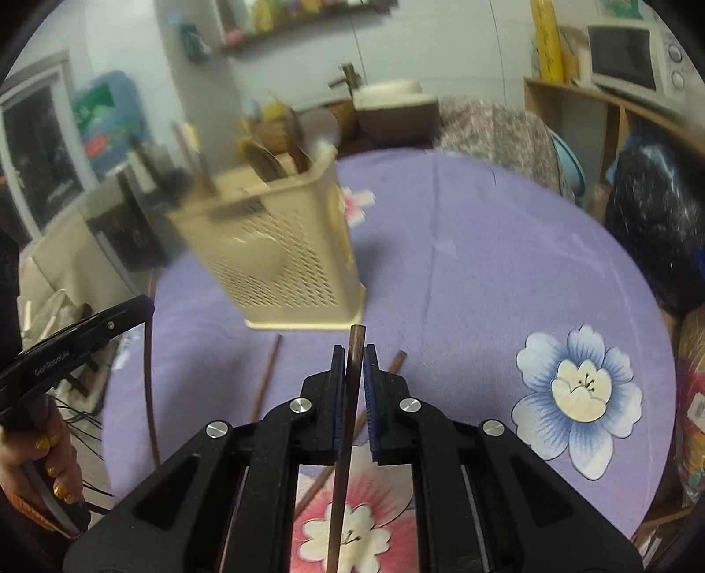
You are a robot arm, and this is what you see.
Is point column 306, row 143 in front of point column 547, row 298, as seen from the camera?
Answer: Yep.
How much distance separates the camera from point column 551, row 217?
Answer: Its depth is about 12.0 inches.
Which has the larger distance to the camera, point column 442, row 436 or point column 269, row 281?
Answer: I'd go with point column 269, row 281.
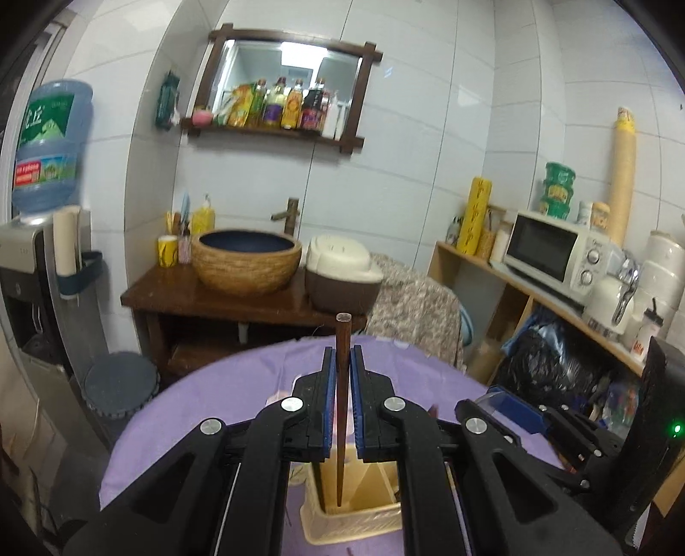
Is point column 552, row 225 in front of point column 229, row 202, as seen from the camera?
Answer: Yep.
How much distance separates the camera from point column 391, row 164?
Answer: Its depth is about 43.0 inches.
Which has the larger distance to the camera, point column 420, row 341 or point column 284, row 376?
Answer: I'd go with point column 420, row 341.
